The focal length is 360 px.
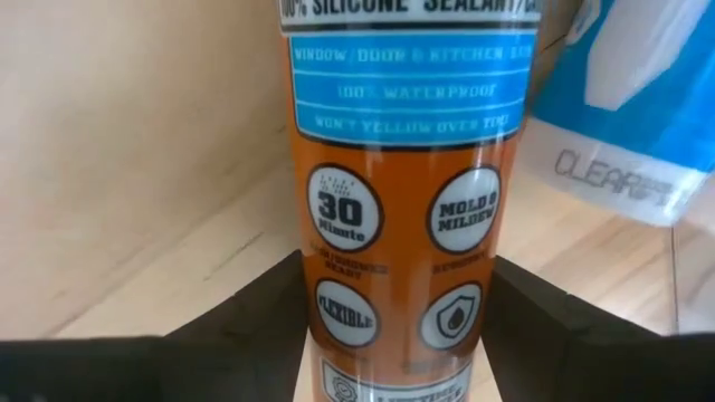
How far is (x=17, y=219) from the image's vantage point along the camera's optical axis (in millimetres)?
92

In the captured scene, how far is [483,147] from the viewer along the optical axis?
6.5 cm

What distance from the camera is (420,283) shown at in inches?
2.84

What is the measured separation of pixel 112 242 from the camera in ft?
0.33

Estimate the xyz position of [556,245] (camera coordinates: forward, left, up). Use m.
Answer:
(0.162, -0.091, -0.019)

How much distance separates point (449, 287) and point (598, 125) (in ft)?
0.19

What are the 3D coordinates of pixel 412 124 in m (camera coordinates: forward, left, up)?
(0.060, -0.010, 0.013)

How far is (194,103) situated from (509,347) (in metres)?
0.10

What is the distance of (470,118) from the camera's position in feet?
0.20

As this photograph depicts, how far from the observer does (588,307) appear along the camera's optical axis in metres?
0.07

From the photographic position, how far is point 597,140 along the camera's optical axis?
91mm

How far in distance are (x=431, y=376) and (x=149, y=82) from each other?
97 millimetres

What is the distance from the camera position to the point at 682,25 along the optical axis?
80 millimetres

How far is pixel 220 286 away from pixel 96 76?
6.9 cm

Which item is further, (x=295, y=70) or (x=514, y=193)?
(x=514, y=193)

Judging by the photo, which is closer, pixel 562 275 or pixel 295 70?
pixel 295 70

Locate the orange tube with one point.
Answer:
(404, 201)

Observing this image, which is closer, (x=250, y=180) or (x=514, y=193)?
(x=250, y=180)
